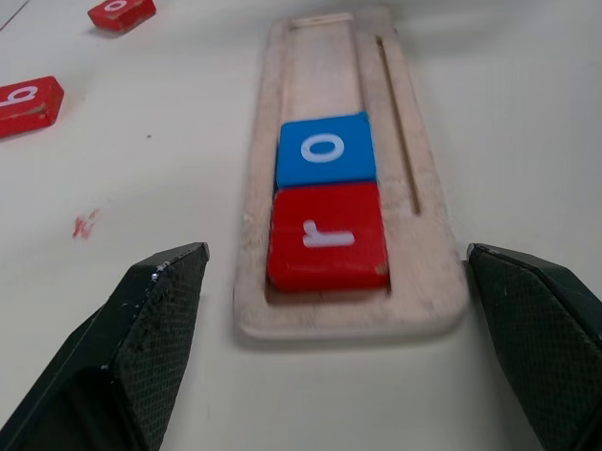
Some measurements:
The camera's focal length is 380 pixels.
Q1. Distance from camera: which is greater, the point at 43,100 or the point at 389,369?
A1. point at 43,100

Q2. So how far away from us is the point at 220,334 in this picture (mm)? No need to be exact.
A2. 98

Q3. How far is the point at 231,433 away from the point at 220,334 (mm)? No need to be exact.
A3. 24

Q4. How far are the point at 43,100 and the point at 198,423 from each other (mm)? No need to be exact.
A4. 159

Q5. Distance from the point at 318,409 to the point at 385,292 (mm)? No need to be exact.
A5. 32

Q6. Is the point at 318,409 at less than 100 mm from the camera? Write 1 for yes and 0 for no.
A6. 1

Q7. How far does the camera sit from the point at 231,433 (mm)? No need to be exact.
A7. 84

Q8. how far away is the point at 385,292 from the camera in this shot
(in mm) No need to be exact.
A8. 95

